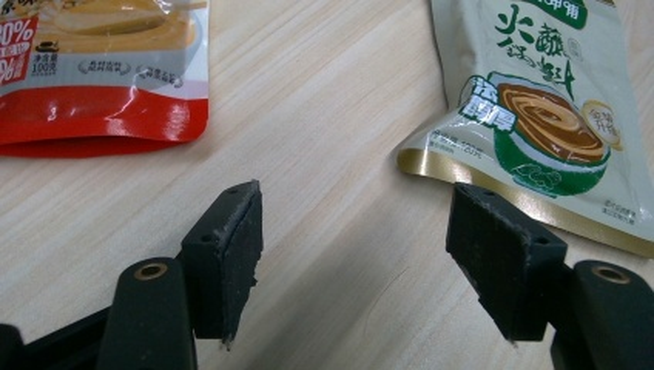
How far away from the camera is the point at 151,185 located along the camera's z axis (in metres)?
0.129

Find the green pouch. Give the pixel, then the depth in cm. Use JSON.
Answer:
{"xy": [540, 116], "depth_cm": 14.4}

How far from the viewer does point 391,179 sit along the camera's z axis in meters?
0.144

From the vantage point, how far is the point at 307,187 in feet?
0.450

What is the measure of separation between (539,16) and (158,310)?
23.1 centimetres

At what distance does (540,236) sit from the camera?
68 mm

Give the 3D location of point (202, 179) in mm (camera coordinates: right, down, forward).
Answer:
(-49, -2, 132)

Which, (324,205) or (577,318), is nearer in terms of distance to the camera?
(577,318)

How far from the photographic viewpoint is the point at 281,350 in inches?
4.43

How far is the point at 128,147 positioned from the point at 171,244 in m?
0.045

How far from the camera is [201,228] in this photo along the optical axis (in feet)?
0.235

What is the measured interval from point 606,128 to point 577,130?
0.093 feet

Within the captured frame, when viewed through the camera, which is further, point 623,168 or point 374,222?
point 623,168

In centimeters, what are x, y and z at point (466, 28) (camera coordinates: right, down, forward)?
(6.7, -7.4, 15.9)

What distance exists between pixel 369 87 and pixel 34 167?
0.466 ft

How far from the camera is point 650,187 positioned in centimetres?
15.9

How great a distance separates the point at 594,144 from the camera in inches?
5.88

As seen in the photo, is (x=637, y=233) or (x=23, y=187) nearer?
(x=23, y=187)
